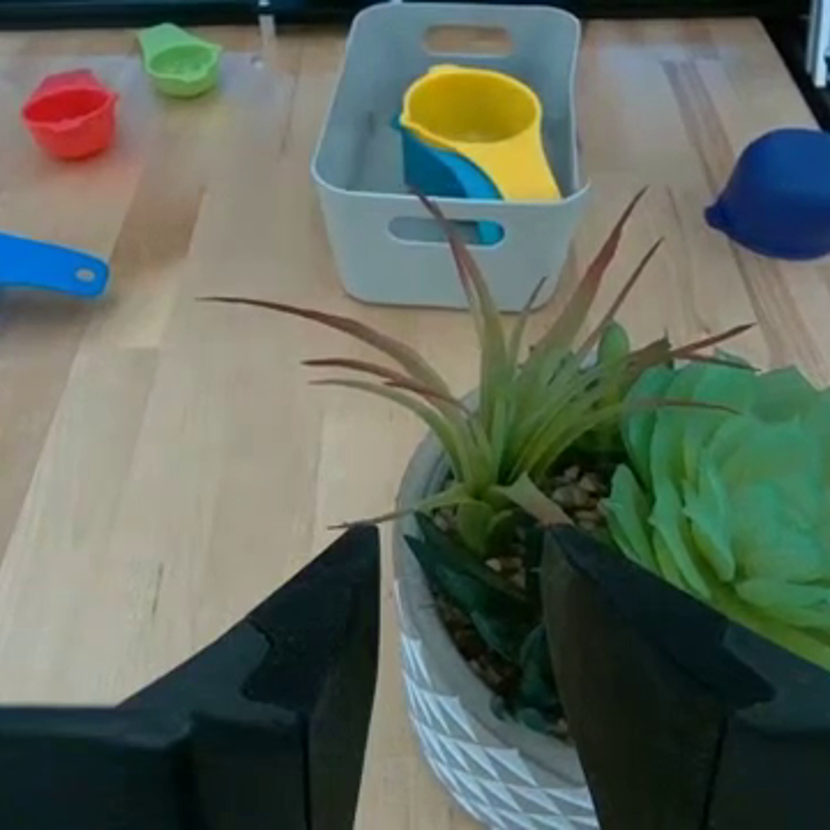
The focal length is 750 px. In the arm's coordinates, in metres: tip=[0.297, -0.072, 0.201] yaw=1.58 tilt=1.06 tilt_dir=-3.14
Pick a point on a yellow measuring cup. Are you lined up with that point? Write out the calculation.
Yellow measuring cup: pixel (480, 121)
Spot straight below the gripper: below the picture
Offset right in the picture ≈ 0.044 m
Offset up in the picture ≈ 0.373 m
Picture right, in the arm's axes = (cos(yaw), sin(yaw)) = (cos(1.58), sin(1.58)) = (-0.009, 1.000)
Picture up, in the arm's axes = (-sin(yaw), cos(yaw)) = (-1.000, -0.009)
Move = offset right × picture right + offset up × picture up = 0.044 × (-0.009, 1.000) + 0.373 × (-1.000, -0.009) = (-0.373, 0.041) m
New position = tip + move = (0.297, -0.072) + (-0.373, 0.041) = (-0.076, -0.031) m
Length of the move = √((-0.373)² + 0.041²) = 0.375 m
Lined up (within 0.02 m)? 0.375 ≥ 0.02, so no
